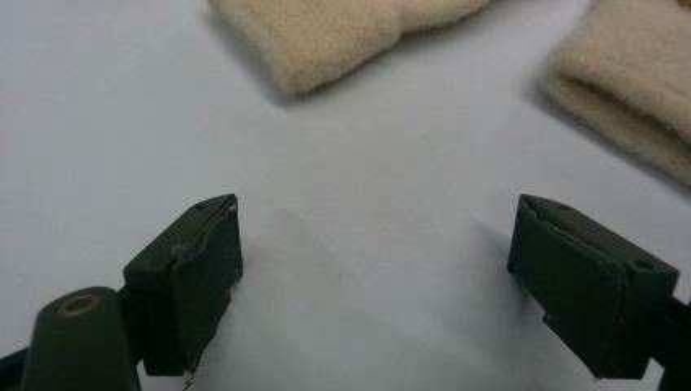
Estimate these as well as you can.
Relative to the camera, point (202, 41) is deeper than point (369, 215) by 4 cm.
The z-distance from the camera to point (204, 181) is 12 cm.
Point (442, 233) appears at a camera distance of 11 cm.
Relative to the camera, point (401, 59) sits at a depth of 15 cm.
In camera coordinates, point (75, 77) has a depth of 14 cm.
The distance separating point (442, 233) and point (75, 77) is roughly 16 cm.
